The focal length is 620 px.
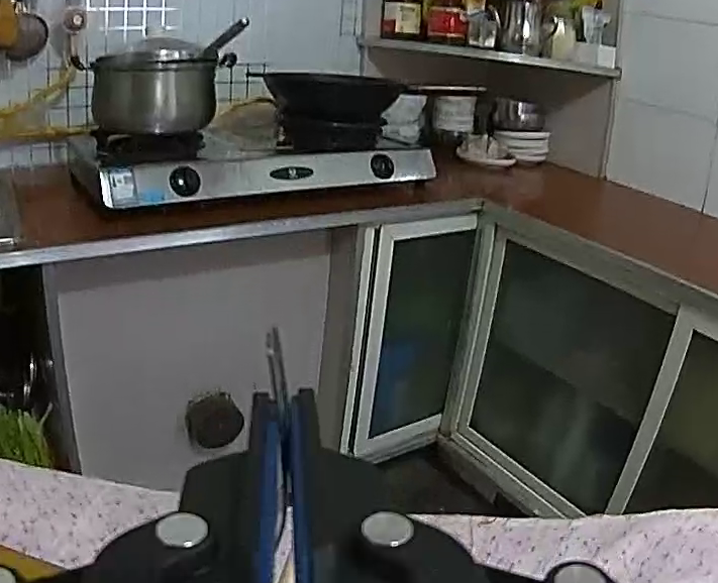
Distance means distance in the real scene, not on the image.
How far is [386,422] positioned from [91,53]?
3.729ft

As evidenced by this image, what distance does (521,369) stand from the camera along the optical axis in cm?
142.1

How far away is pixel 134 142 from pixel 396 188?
0.558 metres

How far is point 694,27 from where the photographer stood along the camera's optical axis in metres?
1.374

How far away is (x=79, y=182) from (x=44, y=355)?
386mm

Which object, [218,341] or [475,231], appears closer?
[218,341]

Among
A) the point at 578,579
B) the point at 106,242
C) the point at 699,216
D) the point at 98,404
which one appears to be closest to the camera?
the point at 578,579

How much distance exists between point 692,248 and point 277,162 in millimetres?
873

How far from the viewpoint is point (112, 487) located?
0.445m

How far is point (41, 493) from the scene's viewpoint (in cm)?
41.7

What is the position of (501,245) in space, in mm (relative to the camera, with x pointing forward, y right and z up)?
(1376, 322, 100)

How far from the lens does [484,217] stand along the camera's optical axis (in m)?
1.367

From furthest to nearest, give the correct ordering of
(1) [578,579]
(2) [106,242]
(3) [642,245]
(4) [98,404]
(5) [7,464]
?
1. (3) [642,245]
2. (4) [98,404]
3. (2) [106,242]
4. (5) [7,464]
5. (1) [578,579]

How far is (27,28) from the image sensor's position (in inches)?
44.97

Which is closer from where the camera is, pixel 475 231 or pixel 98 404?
pixel 98 404

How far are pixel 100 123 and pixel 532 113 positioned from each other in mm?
1252

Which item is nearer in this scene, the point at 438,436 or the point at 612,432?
the point at 612,432

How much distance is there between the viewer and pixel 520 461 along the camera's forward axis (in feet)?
4.764

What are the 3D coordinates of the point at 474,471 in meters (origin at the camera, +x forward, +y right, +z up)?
(1.532, 0.301, -0.460)

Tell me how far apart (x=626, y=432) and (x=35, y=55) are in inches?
60.02

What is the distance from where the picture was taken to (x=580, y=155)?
1.785 m

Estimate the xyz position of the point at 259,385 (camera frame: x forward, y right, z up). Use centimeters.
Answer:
(129.5, -20.8, -20.1)

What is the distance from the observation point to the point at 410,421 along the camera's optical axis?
5.086 feet
